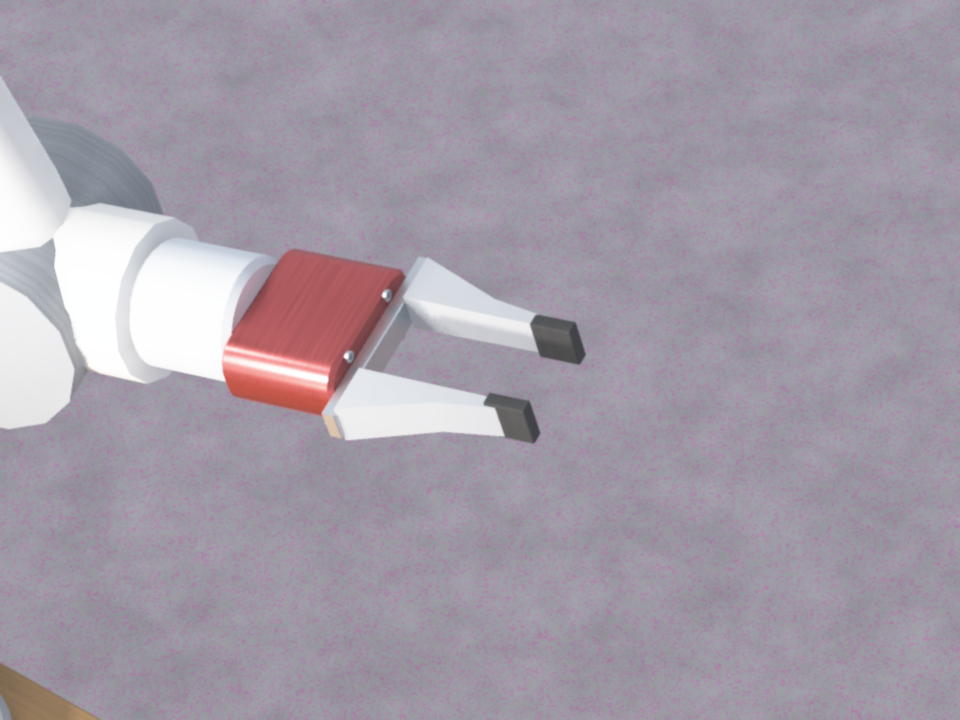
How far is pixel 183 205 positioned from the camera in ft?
11.972

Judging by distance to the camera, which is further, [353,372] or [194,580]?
[194,580]

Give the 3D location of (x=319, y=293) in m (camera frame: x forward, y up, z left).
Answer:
(1.638, 0.027, 0.065)

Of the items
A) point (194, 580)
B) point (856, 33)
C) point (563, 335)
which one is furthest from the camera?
point (856, 33)

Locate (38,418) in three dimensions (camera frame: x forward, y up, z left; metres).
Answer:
(1.694, -0.024, 0.184)

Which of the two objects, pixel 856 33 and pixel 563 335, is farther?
pixel 856 33

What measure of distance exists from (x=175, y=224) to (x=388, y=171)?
2.001 metres

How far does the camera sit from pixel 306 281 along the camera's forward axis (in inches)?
64.74

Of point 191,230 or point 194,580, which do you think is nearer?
point 191,230

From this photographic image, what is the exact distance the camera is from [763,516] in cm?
334.4

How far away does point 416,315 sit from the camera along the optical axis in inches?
64.57

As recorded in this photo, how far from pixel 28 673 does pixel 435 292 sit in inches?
65.60

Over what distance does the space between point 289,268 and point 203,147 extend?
2069 mm

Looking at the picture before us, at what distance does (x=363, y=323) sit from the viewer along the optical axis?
1623 millimetres

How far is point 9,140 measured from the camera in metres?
1.636

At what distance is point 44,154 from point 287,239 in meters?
1.943

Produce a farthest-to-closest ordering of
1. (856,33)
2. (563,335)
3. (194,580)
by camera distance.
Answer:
(856,33), (194,580), (563,335)

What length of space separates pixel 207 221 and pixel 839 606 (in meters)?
0.721

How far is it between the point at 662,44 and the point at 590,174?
0.197 metres

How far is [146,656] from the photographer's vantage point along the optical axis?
10.659 ft

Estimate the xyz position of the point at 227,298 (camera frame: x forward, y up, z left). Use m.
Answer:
(1.635, 0.025, 0.102)

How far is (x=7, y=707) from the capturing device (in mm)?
1925

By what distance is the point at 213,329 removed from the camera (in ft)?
5.371
